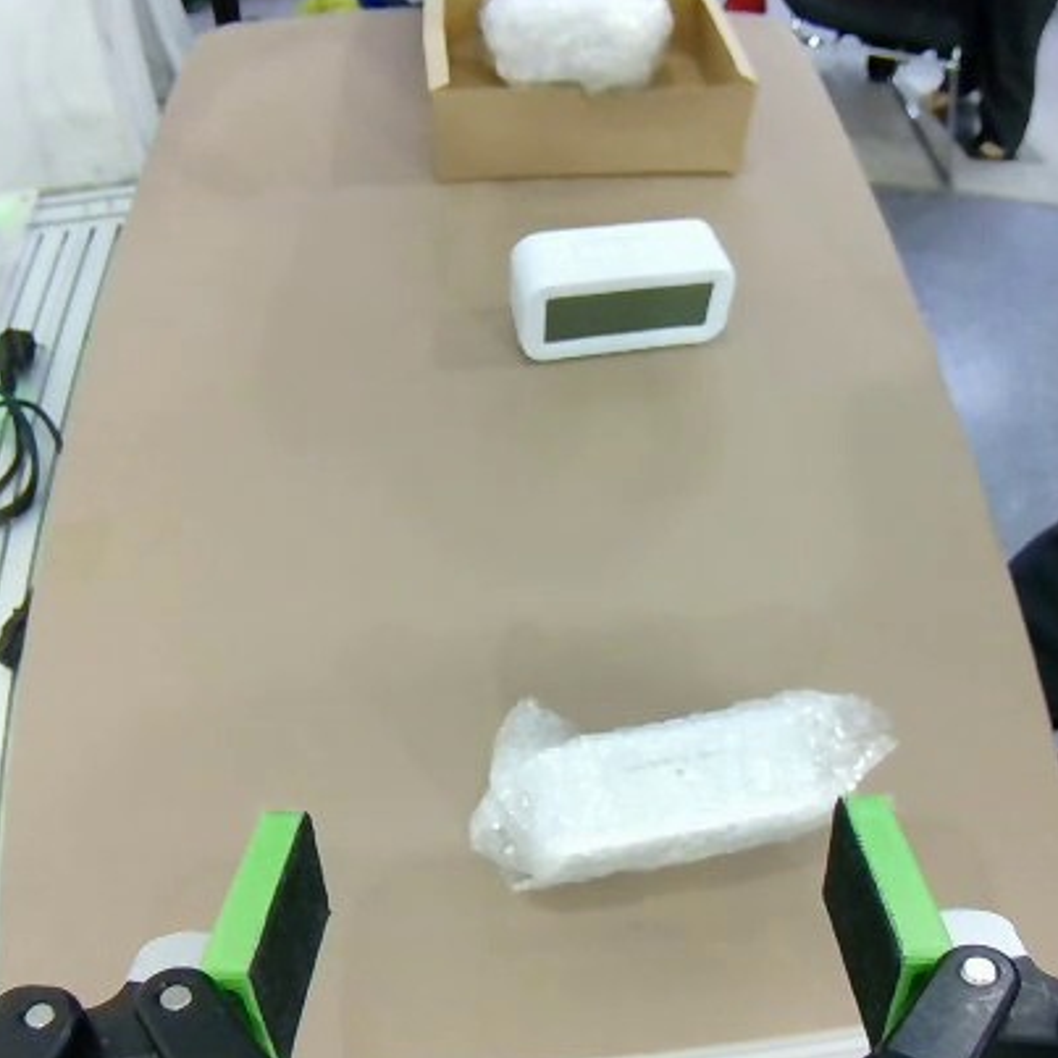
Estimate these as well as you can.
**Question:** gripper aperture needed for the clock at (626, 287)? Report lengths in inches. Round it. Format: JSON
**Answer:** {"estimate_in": 3}

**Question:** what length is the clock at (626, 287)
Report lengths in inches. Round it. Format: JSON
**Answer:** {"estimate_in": 5}

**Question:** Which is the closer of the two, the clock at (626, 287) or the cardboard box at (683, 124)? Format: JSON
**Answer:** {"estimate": "clock"}

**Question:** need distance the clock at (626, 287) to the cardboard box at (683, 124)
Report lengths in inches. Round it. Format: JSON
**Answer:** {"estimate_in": 8}

